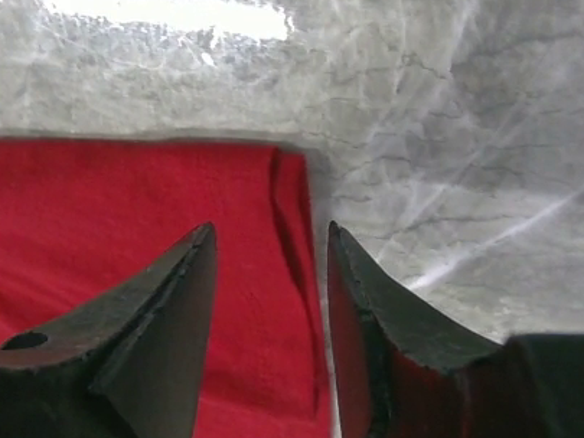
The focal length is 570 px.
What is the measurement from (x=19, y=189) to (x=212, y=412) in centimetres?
13.5

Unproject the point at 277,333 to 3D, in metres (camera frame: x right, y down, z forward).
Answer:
(-0.005, 0.042, 0.216)

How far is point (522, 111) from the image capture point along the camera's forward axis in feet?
0.464

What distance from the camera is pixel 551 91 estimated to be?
0.136 m

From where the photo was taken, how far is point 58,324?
0.281ft

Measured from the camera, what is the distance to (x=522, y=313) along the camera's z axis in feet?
0.603

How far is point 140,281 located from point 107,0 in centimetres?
9.3

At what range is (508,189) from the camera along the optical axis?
15.7cm

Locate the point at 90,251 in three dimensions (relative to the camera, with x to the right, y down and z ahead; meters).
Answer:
(-0.076, 0.012, 0.215)

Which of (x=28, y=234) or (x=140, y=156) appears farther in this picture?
(x=28, y=234)

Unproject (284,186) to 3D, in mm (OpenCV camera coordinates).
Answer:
(-2, -10, 168)

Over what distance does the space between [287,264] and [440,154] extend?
63mm

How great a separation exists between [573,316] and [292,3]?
0.127 meters

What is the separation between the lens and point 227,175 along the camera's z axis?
17.1 cm

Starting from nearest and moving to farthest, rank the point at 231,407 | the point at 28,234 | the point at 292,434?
1. the point at 28,234
2. the point at 231,407
3. the point at 292,434

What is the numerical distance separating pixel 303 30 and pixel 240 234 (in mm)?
71

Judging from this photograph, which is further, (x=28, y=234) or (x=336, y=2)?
(x=28, y=234)

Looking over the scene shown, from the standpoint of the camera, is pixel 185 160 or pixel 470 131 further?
pixel 185 160

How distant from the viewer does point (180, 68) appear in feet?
0.535

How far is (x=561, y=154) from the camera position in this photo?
146mm

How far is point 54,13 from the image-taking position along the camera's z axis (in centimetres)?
16.4

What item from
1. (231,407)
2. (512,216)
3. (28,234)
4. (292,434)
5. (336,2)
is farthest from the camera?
(292,434)

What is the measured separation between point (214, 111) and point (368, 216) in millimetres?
58
